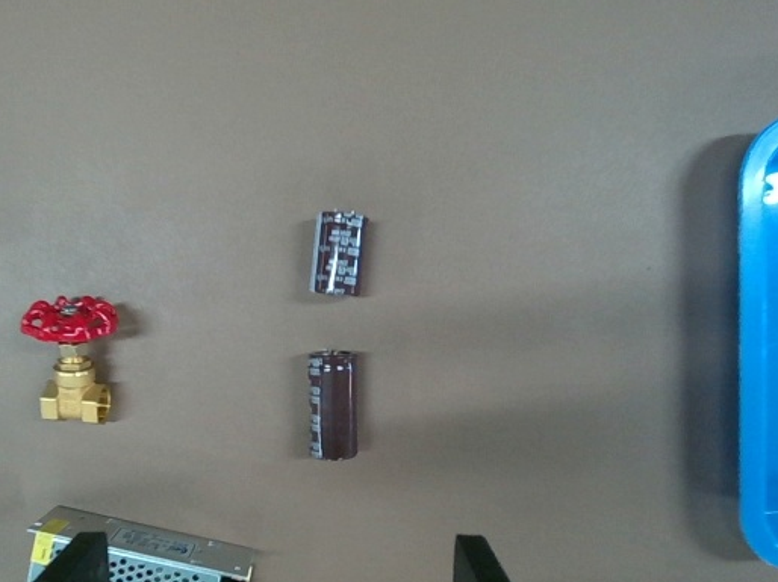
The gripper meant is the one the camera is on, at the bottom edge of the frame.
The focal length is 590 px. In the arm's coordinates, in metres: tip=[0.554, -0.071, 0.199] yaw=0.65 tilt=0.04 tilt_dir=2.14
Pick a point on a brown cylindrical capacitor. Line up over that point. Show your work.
Brown cylindrical capacitor: pixel (332, 369)
Spot straight below the gripper: (301, 428)
Gap right in the picture ≈ 0.019 m
Gap up in the picture ≈ 0.040 m
Picture right, in the arm's axes = (cos(yaw), sin(yaw)) = (cos(0.65), sin(0.65)) = (0.796, 0.605)
Picture up, in the arm's axes = (-sin(yaw), cos(yaw)) = (-0.605, 0.796)
Move = gap right * picture right + gap up * picture up = 0.019 * (0.796, 0.605) + 0.040 * (-0.605, 0.796) = (-0.009, 0.043) m
Goal = tip + move = (0.554, -0.071) + (-0.009, 0.043) = (0.545, -0.028) m
Distance to move = sqrt((-0.009)^2 + 0.043^2) = 0.044 m
Lined up before the move (within 0.02 m)? 0.044 >= 0.02, so no
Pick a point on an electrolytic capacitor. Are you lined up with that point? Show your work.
Electrolytic capacitor: pixel (338, 241)
Spot straight below the gripper: (301, 428)
Gap right in the picture ≈ 0.023 m
Gap up in the picture ≈ 0.112 m
Picture right, in the arm's axes = (cos(yaw), sin(yaw)) = (cos(0.65), sin(0.65)) = (0.796, 0.605)
Picture up, in the arm's axes = (-sin(yaw), cos(yaw)) = (-0.605, 0.796)
Move = gap right * picture right + gap up * picture up = 0.023 * (0.796, 0.605) + 0.112 * (-0.605, 0.796) = (-0.049, 0.103) m
Goal = tip + move = (0.554, -0.071) + (-0.049, 0.103) = (0.505, 0.032) m
Distance to move = sqrt((-0.049)^2 + 0.103^2) = 0.114 m
Lined up (within 0.02 m)? 0.114 >= 0.02, so no
